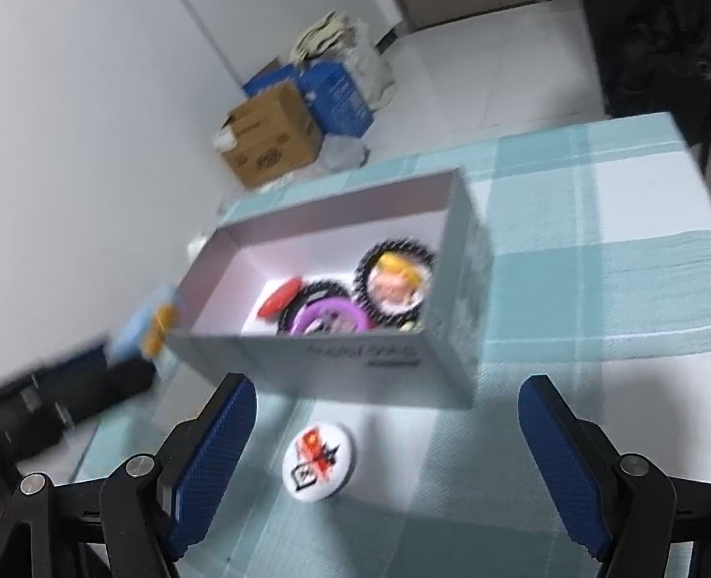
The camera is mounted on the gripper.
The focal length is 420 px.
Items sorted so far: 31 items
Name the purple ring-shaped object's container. An open grey box
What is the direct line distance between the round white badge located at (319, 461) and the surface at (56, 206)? It comes to 99.9 centimetres.
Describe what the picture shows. A robot gripper reaches over a checked tablecloth holding an open box of small colourful items, with a round white badge in front and more boxes on the floor behind.
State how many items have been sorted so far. 31 items have been sorted so far.
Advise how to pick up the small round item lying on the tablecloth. Grip it gently by its edges
